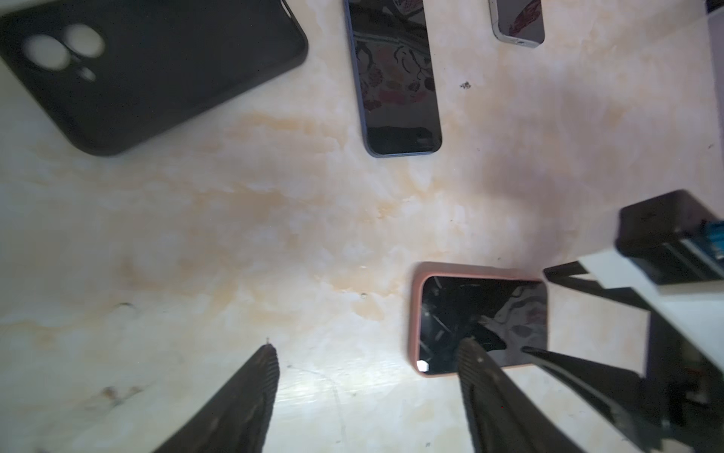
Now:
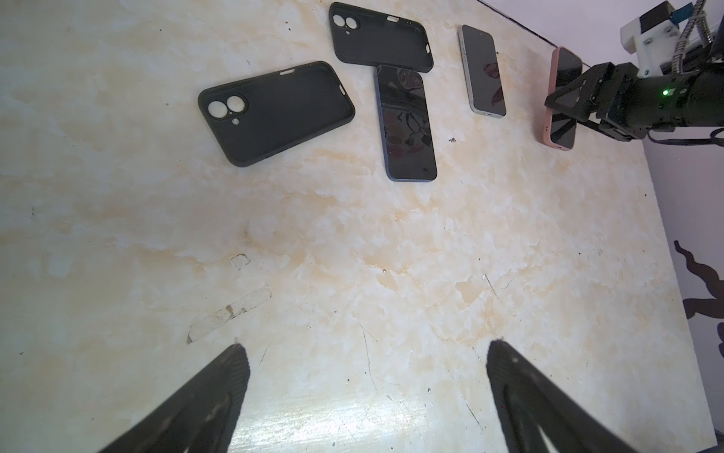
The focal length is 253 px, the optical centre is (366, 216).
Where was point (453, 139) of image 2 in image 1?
[466, 85]
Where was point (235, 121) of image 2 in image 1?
[87, 74]
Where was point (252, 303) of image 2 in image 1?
[149, 377]
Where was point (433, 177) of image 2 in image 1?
[437, 145]
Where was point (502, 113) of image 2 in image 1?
[539, 40]
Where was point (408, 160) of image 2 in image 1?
[400, 122]
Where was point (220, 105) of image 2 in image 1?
[49, 42]
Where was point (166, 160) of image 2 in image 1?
out of view
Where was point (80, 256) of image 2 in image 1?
out of view
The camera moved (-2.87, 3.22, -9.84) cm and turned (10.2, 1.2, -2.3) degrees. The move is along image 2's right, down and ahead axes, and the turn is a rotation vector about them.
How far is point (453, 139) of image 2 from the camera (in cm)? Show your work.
Match in image 1: (466, 85)
Lens distortion: small, but non-square pixels can throw off triangulation
Depth by eye ≈ 36.0 cm
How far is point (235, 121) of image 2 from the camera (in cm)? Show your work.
Match in image 1: (87, 74)
Lens distortion: small, but non-square pixels can throw off triangulation
Depth by eye ≈ 24.8 cm
